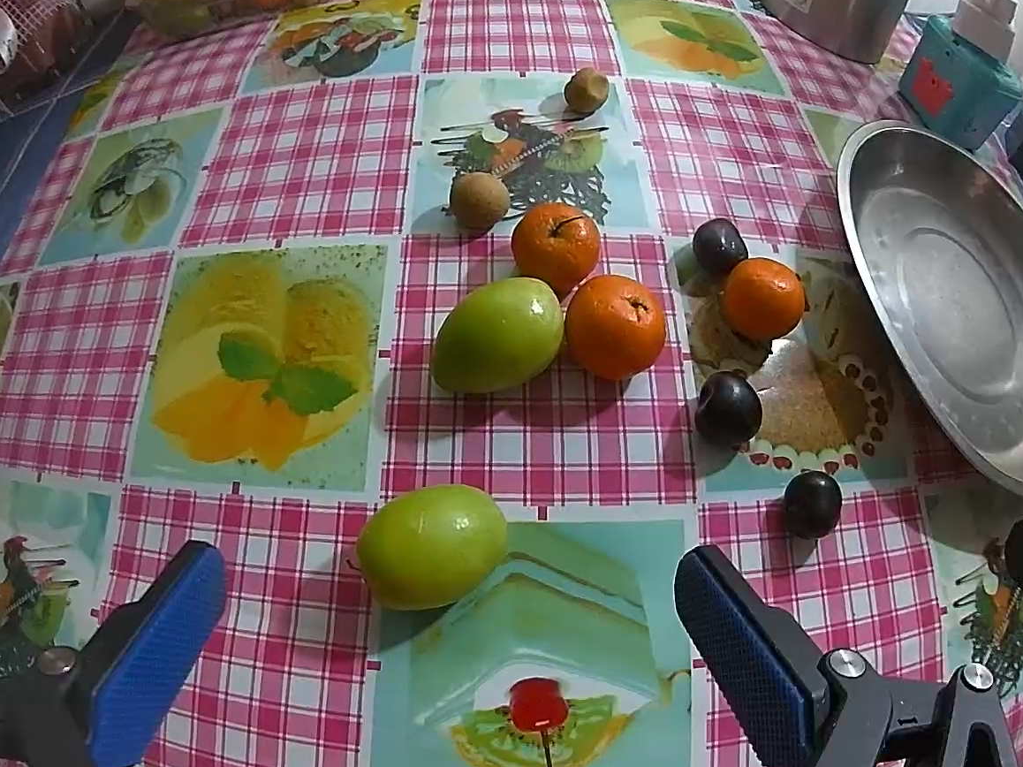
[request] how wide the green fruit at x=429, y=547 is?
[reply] approximately 4.8 cm
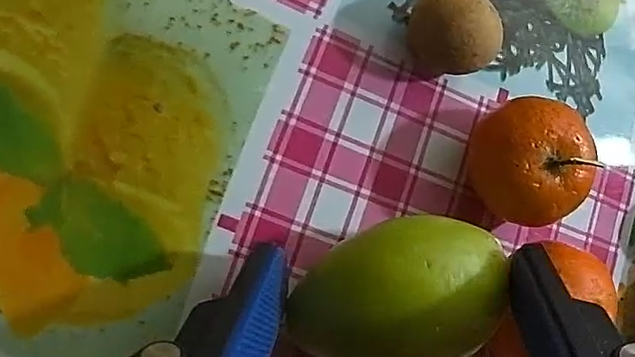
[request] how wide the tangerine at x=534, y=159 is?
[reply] approximately 3.5 cm
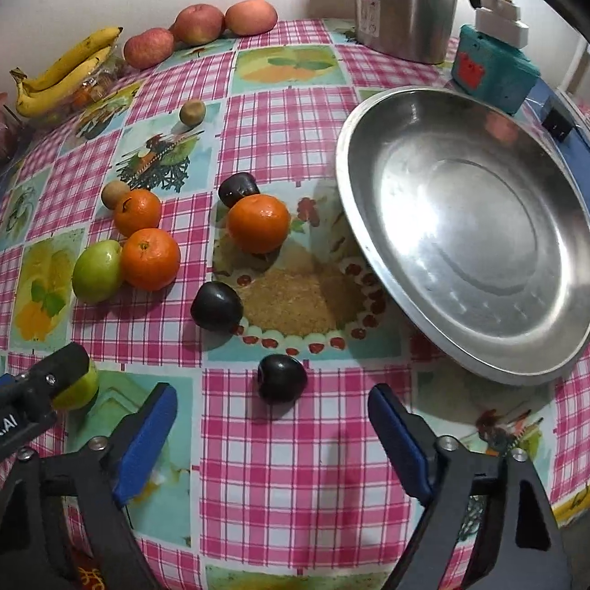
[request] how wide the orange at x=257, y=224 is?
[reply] approximately 3.5 cm
